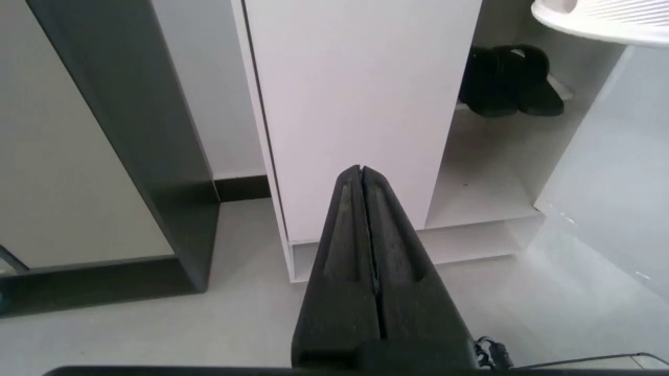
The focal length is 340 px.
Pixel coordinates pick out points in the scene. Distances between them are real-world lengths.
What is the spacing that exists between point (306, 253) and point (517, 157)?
508 millimetres

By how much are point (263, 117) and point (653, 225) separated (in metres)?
0.61

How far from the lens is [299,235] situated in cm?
62.8

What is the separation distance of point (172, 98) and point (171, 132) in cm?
6.9

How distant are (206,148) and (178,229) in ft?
0.87

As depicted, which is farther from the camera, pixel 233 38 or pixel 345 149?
pixel 233 38

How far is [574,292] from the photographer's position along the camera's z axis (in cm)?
73.4

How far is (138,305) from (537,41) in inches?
37.63

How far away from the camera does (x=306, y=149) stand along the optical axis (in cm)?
49.0

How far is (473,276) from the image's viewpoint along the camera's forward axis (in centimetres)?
76.5

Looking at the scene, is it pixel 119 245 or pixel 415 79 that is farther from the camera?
pixel 119 245

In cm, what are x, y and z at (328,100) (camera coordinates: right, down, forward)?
(-0.4, -11.8, 43.9)

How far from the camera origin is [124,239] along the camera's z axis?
586 mm

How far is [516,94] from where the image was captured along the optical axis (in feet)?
1.80

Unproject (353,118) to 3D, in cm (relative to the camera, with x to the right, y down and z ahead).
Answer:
(3.0, -10.0, 46.2)

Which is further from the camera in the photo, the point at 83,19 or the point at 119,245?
the point at 119,245

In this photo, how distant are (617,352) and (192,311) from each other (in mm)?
842

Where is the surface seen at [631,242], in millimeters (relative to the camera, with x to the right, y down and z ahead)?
(494, 81, 560)

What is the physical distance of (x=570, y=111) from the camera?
0.57m

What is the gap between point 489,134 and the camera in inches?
32.68

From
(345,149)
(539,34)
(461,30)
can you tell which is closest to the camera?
(461,30)

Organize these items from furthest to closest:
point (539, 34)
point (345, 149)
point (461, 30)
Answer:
point (539, 34) > point (345, 149) > point (461, 30)

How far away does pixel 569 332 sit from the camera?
2.226 feet
